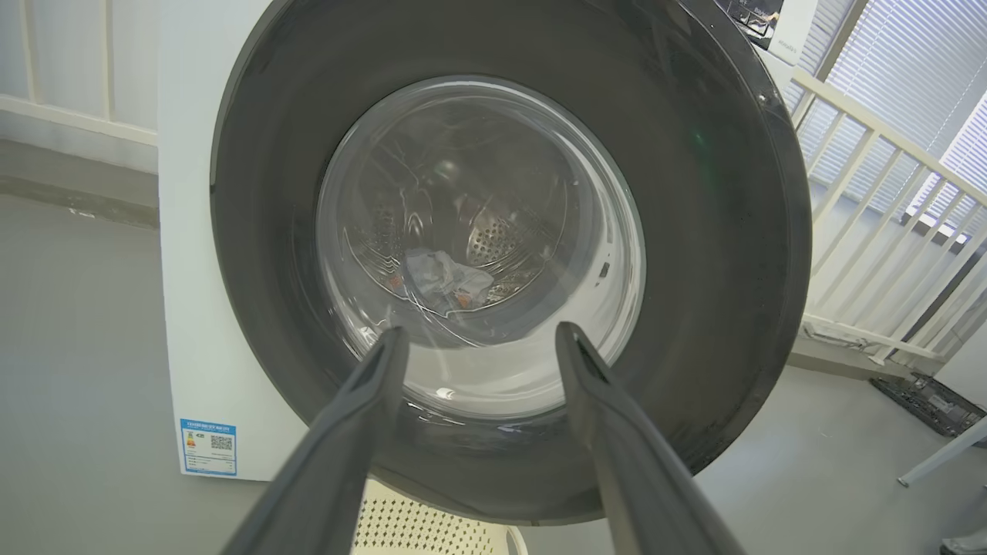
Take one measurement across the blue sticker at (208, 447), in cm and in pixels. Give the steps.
Physical size ≈ 6.2 cm
Opposite edges: (183, 447), (236, 447)
Size in pixels = 236 − 183 = 53 px
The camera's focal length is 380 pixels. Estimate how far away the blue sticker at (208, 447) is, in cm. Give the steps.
Depth = focal length × physical size ÷ size in pixels = 380 × 6.2 ÷ 53 = 44.5 cm
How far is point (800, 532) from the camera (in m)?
0.75
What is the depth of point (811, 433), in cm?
104.0
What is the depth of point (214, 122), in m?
0.30
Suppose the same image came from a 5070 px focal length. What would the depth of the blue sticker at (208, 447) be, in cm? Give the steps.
Depth = focal length × physical size ÷ size in pixels = 5070 × 6.2 ÷ 53 = 593.1 cm
